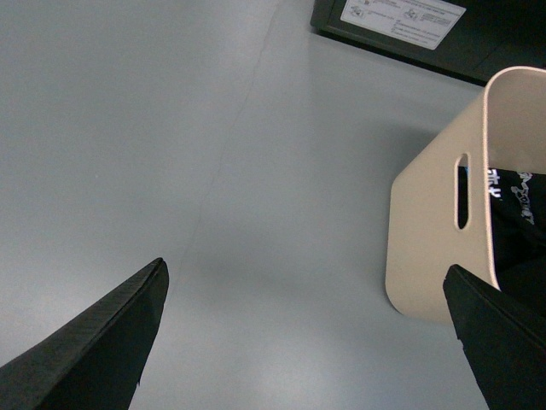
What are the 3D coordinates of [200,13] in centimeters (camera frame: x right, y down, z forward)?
(-12.9, -34.9, 60.1)

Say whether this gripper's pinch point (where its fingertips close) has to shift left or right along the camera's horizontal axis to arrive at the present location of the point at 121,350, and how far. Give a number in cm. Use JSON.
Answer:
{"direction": "left", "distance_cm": 4.4}

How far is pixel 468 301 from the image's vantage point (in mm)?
88

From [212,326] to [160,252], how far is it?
0.121 m

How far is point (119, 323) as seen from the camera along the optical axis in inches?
2.86

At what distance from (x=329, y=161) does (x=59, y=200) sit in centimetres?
39.6

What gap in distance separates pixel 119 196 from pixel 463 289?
0.474m

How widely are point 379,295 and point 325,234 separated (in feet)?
0.366

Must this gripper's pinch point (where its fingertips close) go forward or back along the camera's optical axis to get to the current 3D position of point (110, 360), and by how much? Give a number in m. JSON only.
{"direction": "back", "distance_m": 0.031}

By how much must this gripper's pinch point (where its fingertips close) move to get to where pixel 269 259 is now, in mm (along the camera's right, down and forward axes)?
(-15, 49, 369)

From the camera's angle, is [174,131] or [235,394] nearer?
[235,394]

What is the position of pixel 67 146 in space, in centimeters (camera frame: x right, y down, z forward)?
(-30.3, -9.4, 49.9)

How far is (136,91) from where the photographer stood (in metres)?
0.538

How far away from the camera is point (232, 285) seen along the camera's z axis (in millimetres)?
454

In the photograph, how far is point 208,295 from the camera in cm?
44.7

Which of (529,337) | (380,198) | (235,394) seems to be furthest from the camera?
(380,198)

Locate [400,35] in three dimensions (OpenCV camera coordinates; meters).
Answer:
(0.211, -0.287, 0.556)

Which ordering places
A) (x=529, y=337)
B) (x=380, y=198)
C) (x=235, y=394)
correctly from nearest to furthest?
1. (x=529, y=337)
2. (x=235, y=394)
3. (x=380, y=198)

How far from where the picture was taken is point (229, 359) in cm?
42.5

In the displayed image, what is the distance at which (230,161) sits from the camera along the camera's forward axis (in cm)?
51.5

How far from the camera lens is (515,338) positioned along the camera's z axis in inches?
2.90

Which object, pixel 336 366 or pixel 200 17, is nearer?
pixel 336 366

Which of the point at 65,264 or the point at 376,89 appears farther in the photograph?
the point at 376,89

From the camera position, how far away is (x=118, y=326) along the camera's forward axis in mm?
72

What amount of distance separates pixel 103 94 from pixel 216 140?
0.194 meters

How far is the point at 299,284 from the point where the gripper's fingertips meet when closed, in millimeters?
371

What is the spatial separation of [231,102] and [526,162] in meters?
0.439
